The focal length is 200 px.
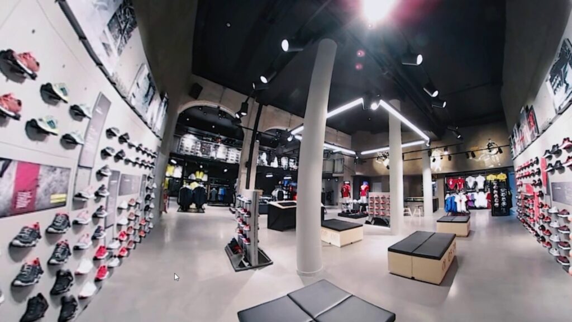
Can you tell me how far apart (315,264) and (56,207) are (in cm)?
309

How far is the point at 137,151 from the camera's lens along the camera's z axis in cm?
357

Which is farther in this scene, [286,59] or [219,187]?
[219,187]

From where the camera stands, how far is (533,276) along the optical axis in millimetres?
3006

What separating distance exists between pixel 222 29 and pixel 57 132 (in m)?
4.48

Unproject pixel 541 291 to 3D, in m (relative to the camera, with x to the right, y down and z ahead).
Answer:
(3.34, 1.70, 2.55)

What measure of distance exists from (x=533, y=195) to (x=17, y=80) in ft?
29.4

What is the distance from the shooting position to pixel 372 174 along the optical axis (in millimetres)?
14859

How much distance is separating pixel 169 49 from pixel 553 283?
7261mm

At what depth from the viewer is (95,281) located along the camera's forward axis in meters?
2.33

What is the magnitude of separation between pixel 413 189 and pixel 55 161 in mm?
16940

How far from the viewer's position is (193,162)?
1423 centimetres

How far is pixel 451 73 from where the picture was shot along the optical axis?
242 inches

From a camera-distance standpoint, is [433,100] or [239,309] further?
[433,100]

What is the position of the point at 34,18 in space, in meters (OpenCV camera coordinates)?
(-1.57, -0.89, 1.22)

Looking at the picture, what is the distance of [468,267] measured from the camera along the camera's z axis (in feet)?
11.1

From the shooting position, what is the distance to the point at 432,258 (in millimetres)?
2775

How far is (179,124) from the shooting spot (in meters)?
11.4

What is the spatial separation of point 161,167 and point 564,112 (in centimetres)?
922

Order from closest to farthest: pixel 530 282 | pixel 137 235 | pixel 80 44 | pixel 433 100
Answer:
1. pixel 80 44
2. pixel 530 282
3. pixel 137 235
4. pixel 433 100

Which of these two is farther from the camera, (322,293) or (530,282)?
(530,282)

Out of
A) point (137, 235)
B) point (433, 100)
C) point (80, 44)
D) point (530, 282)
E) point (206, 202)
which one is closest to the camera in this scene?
point (80, 44)

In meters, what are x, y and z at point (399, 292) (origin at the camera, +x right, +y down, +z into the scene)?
(1.50, 1.73, 2.57)
